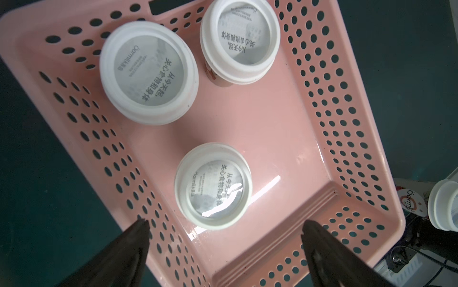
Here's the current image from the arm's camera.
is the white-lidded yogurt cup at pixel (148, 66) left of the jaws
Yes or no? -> yes
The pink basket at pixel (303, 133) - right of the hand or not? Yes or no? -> yes
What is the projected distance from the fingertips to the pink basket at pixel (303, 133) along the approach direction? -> 15.7 centimetres
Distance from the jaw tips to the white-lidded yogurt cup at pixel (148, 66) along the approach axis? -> 6.6 centimetres
